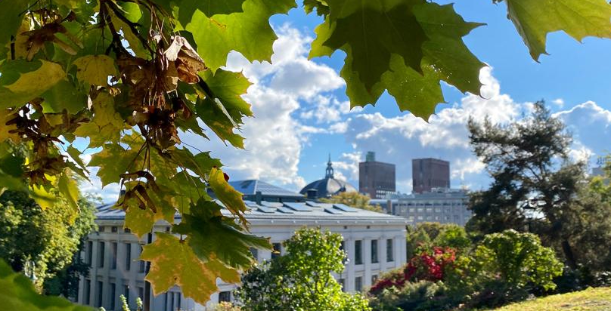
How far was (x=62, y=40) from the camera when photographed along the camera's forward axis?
2.61 feet

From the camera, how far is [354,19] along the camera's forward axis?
603 millimetres

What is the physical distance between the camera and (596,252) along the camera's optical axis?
44.0 feet

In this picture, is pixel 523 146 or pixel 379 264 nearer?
pixel 523 146

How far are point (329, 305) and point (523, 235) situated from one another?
5.27 meters

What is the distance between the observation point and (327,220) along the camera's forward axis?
64.8 feet

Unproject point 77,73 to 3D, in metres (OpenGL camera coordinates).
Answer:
(-0.38, 0.14, -0.78)

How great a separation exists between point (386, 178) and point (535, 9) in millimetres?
78587

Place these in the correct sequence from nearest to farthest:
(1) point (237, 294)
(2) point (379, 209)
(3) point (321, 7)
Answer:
(3) point (321, 7) < (1) point (237, 294) < (2) point (379, 209)

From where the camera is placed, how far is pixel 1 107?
2.47ft

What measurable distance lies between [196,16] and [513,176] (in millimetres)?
16998

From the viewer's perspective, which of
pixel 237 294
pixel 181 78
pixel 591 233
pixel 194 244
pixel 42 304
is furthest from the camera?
pixel 591 233

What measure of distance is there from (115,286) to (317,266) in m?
13.6

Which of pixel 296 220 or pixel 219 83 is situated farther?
pixel 296 220

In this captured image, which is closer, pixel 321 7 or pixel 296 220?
pixel 321 7

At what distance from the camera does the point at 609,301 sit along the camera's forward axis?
7.75 m

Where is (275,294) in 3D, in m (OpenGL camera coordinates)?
(-0.54, -2.54, -8.60)

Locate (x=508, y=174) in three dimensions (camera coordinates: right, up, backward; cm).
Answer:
(705, -67, -1619)

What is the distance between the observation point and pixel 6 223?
42.5ft

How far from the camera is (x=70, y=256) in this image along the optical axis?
16.0m

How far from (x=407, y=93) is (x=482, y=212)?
1650 cm

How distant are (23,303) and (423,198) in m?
57.7

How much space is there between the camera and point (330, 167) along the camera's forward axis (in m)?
56.5
